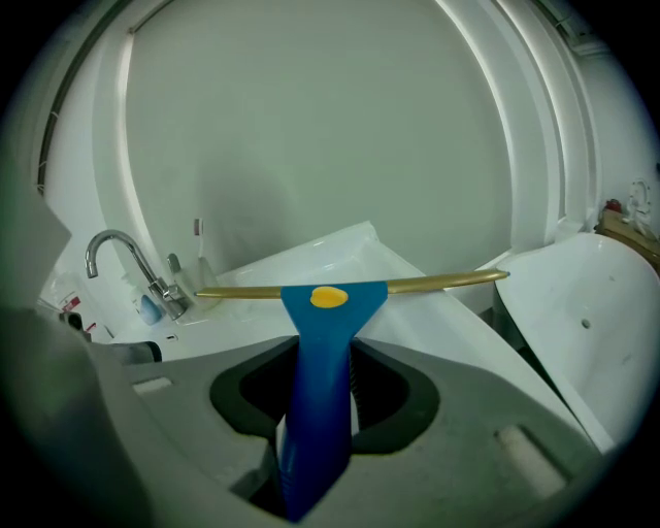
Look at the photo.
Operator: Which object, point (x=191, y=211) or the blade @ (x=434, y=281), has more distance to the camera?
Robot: Point (x=191, y=211)
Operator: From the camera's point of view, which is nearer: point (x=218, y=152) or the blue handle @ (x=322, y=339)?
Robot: The blue handle @ (x=322, y=339)
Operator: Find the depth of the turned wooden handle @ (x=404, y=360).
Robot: Can't see any turned wooden handle
